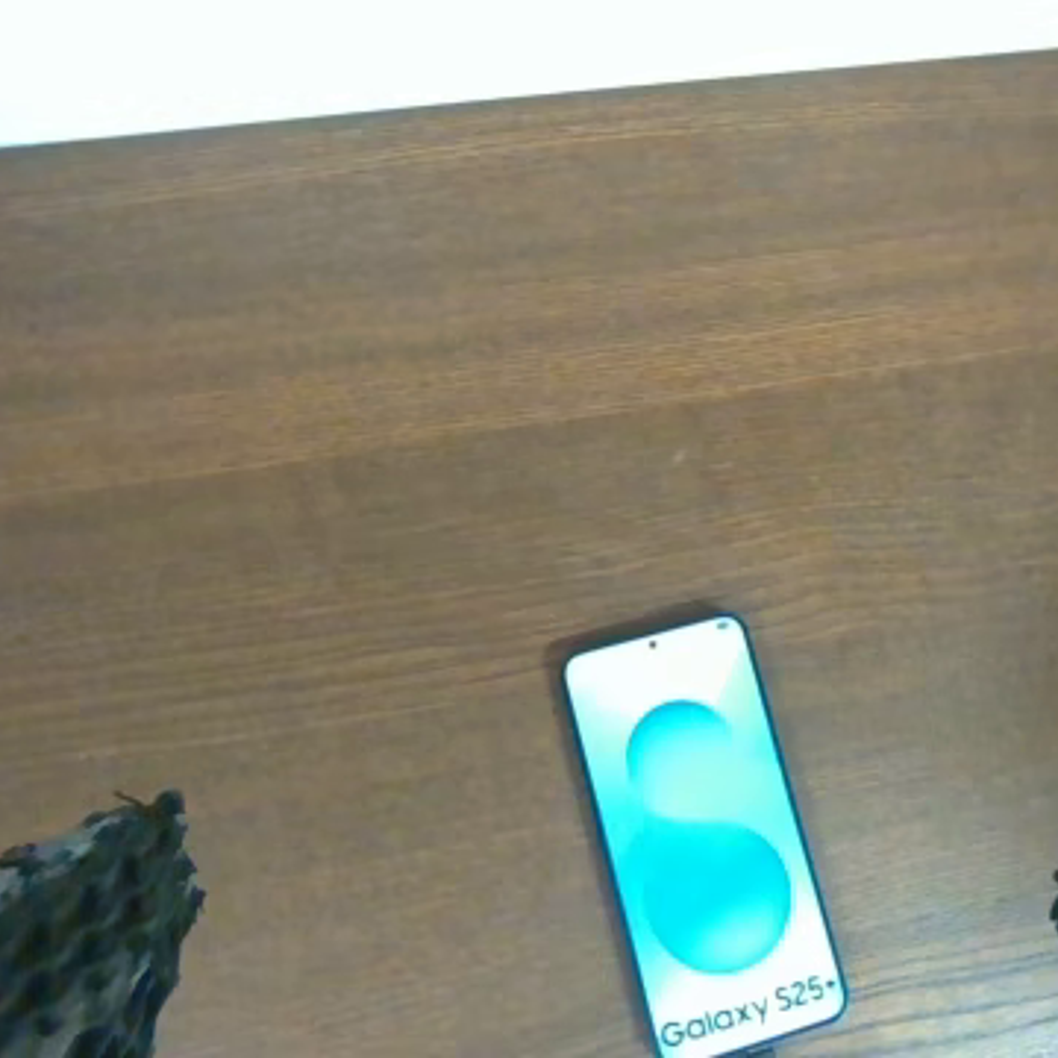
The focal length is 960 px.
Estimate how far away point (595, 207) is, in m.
0.413
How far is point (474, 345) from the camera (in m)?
0.396
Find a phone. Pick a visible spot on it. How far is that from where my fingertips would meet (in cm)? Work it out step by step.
Where the fingertips would meet: pixel (636, 869), depth ≈ 9.5 cm
Phone: pixel (680, 747), depth ≈ 36.7 cm
Ahead = object depth - fingertip depth = 36.7 - 9.5 = 27.2 cm
Right of the fingertips ≈ 1.4 cm
Down from the fingertips ≈ 5.0 cm
Straight-line distance = sqrt(ahead^2 + right^2 + down^2) = sqrt(27.2^2 + 1.4^2 + 5.0^2) = 27.7 cm
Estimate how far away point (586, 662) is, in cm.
37.0
